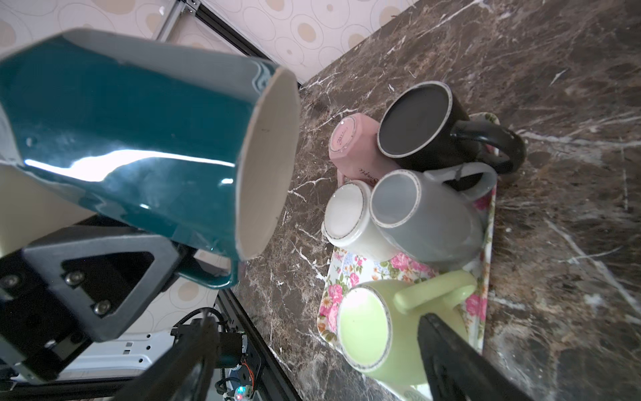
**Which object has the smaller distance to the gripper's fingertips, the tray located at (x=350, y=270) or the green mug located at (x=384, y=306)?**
green mug

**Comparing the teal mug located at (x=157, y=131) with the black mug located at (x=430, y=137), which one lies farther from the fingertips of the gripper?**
black mug

